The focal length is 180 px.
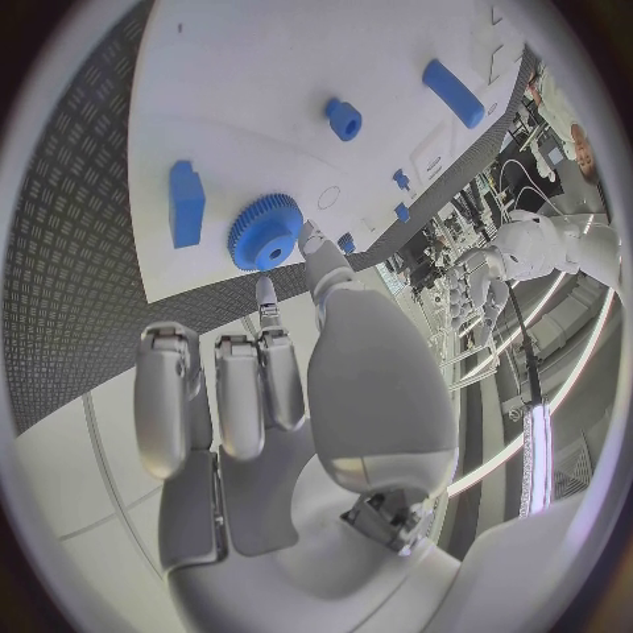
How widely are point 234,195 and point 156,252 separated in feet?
0.186

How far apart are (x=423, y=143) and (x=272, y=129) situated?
17.7 cm

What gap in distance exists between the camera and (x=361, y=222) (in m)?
0.240

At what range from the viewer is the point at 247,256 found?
0.400 ft

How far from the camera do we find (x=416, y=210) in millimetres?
354

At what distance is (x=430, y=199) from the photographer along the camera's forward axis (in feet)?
1.136

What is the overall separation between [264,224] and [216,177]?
0.041 metres

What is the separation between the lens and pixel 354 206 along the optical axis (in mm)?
187

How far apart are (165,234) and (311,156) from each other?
0.097 metres

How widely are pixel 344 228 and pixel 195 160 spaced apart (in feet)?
0.645

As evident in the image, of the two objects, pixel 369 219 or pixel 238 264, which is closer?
pixel 238 264

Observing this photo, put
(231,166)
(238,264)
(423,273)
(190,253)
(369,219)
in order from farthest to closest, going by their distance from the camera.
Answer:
(423,273) → (369,219) → (238,264) → (190,253) → (231,166)

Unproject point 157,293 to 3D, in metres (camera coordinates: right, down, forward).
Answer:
(-0.120, -0.015, 0.109)

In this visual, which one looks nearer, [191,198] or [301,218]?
[191,198]

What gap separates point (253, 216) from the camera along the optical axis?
10.3 cm

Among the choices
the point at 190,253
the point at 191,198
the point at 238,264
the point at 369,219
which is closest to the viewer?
the point at 191,198

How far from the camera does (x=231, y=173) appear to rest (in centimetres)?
7.9

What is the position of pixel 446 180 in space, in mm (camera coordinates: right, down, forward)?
(300, -245, 286)

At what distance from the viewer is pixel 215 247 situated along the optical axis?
0.117 meters

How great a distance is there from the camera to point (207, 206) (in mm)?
85

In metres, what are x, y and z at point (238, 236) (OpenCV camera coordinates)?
(-0.048, -0.043, 0.108)

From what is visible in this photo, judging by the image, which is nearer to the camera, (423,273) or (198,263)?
(198,263)

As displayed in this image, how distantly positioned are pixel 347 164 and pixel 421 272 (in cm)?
201.4
